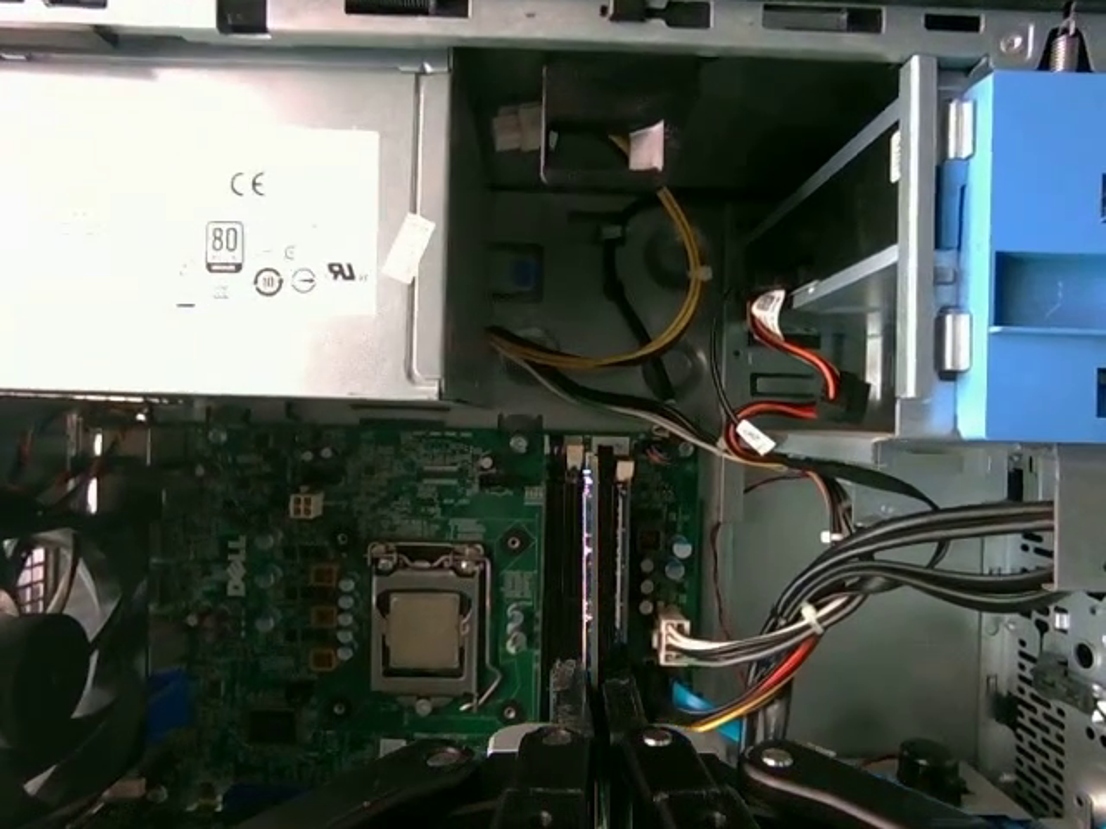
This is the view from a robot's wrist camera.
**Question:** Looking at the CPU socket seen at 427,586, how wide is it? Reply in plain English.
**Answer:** Approximately 5 cm.

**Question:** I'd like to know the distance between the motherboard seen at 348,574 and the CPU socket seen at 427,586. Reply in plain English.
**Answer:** Somewhere around 4 cm.

